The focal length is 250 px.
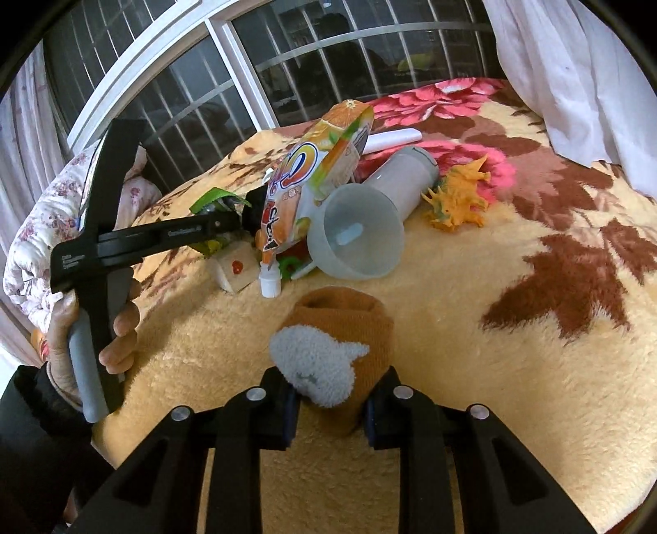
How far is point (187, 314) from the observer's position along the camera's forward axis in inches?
7.94

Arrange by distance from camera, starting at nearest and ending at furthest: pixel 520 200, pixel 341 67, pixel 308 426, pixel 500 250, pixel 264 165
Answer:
pixel 308 426 → pixel 500 250 → pixel 520 200 → pixel 264 165 → pixel 341 67

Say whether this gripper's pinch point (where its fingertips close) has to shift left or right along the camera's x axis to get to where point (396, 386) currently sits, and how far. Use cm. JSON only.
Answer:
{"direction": "right", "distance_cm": 2.2}

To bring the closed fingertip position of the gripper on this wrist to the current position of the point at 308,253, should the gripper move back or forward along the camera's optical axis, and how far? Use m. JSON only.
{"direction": "forward", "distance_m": 0.049}

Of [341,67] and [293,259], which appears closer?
[293,259]

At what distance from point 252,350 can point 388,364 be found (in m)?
0.092

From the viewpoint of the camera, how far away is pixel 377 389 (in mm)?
81

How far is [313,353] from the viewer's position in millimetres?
76

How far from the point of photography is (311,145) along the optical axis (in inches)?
6.16

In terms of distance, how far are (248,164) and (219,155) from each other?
0.391 meters

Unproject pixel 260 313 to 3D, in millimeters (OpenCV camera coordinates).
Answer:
(-49, 20, 174)

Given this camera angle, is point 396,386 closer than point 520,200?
Yes

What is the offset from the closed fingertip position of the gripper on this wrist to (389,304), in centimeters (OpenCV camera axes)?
(3.1, -2.6, 0.8)

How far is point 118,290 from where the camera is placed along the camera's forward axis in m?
0.127

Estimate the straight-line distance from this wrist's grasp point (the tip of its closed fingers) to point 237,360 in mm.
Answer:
59

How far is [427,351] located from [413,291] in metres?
0.042

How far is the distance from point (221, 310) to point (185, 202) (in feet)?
1.373

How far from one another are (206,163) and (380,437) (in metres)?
0.954

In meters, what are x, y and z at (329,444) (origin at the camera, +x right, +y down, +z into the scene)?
(-0.001, 0.064, 0.088)

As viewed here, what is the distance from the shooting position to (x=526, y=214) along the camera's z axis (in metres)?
0.166

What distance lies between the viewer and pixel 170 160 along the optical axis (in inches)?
28.93

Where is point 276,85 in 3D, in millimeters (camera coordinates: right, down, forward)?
(-154, -565, 538)

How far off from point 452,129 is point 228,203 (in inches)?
13.39

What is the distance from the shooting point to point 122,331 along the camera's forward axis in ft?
0.440

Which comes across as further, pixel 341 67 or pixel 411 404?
pixel 341 67

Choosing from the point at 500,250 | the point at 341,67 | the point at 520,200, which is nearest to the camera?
the point at 500,250

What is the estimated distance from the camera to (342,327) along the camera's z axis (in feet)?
0.267
